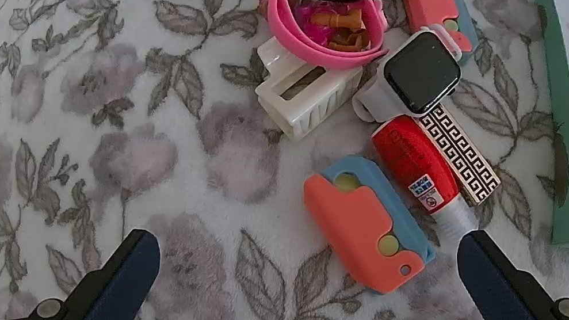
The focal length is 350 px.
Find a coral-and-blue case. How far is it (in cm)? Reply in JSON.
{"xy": [365, 225], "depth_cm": 16.0}
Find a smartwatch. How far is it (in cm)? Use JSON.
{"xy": [419, 76], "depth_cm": 15.9}
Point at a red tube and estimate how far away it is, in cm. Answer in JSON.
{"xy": [417, 170], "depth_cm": 16.7}
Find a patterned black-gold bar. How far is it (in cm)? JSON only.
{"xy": [459, 151], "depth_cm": 17.3}
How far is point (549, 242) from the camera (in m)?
0.16
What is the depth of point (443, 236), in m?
0.17
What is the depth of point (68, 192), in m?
0.20
